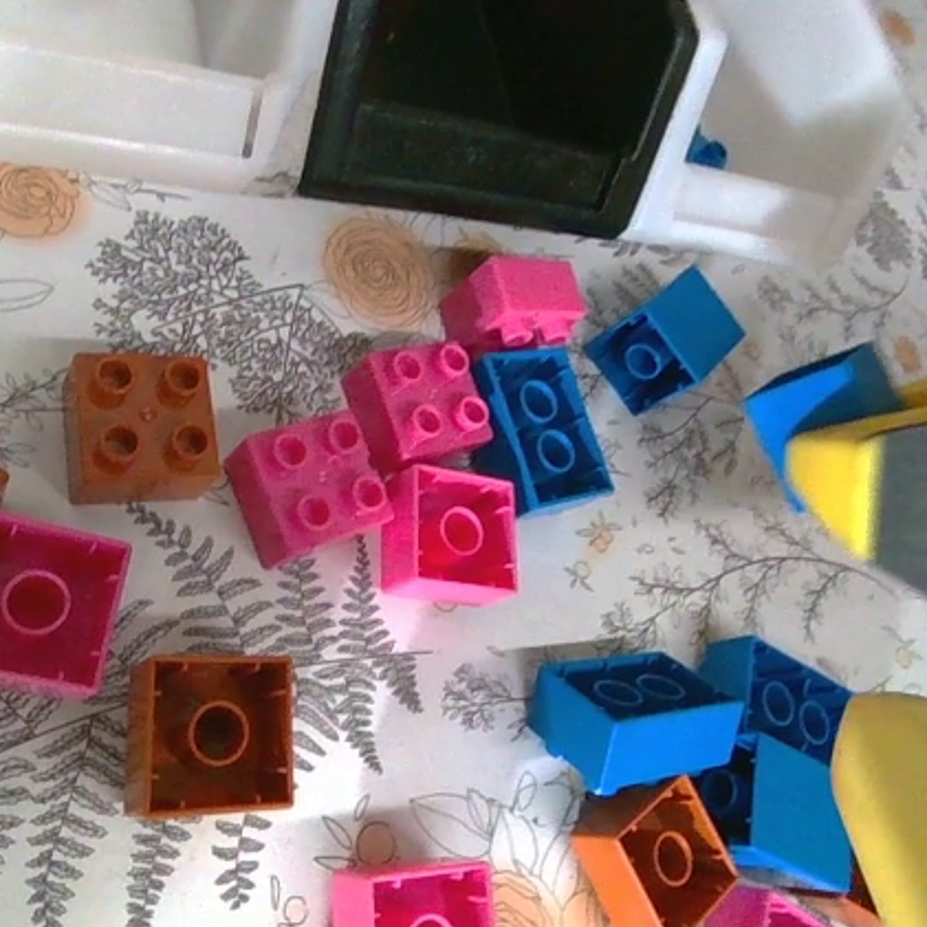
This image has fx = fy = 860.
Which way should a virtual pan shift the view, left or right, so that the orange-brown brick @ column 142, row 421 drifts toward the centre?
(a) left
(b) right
(a)
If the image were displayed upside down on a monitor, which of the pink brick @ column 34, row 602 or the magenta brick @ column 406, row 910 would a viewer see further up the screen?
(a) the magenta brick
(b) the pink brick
(a)
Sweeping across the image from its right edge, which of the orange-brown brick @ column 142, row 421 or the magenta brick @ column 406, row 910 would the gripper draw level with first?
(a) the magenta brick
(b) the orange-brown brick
(a)
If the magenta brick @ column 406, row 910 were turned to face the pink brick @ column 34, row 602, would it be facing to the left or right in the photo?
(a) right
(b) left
(b)
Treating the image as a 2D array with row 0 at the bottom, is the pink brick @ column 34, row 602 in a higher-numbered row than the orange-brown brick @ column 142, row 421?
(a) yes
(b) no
(b)
